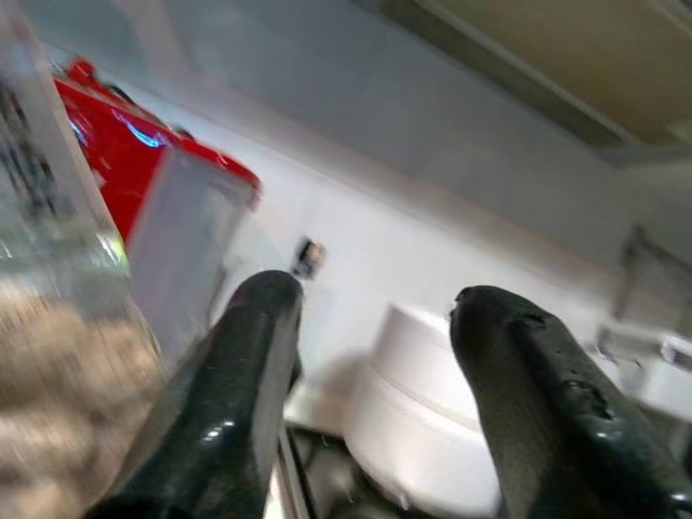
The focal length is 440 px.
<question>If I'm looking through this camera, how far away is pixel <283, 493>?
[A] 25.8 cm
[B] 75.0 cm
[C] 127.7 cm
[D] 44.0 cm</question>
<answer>D</answer>
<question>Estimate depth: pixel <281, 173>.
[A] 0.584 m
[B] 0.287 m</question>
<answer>A</answer>
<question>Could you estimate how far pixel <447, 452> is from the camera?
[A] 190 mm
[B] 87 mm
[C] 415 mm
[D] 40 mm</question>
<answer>C</answer>
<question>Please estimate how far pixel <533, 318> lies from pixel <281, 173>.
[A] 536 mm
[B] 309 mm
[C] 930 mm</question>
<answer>A</answer>
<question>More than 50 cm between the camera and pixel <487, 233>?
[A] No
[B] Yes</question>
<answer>B</answer>
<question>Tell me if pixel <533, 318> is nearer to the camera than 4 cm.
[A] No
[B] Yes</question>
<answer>A</answer>
